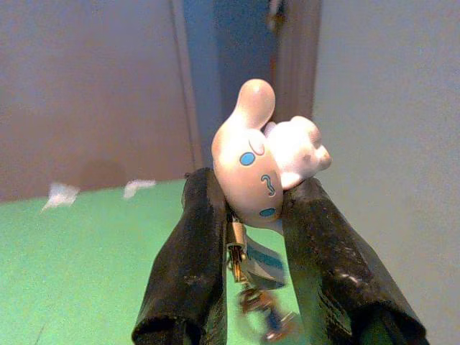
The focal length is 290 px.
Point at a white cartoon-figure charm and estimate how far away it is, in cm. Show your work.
Position in the image: (256, 164)
Opposite edges: (230, 205), (288, 121)
Size in pixels = √((288 - 230)² + (205 - 121)²) = 102 px
Physical size ≈ 3.1 cm
Distance = focal length × physical size / size in pixels = 290 × 3.1 / 102 = 8.8 cm
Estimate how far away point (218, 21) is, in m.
0.909
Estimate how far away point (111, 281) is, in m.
0.303
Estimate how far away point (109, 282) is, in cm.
30.2
